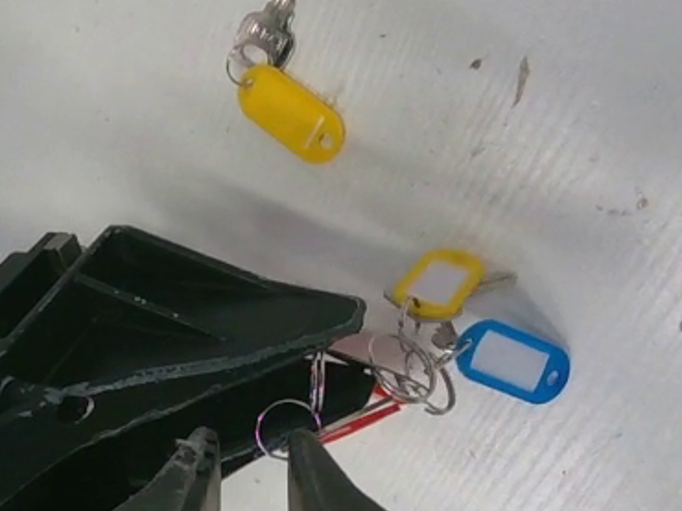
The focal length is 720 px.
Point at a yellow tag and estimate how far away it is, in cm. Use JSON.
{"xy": [271, 98], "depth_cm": 27.4}
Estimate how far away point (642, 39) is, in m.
0.222
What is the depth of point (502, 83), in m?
0.243
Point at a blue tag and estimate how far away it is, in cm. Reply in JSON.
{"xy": [509, 360], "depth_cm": 26.4}
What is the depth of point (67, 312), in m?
0.196
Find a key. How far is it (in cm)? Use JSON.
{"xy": [264, 34], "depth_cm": 27.3}
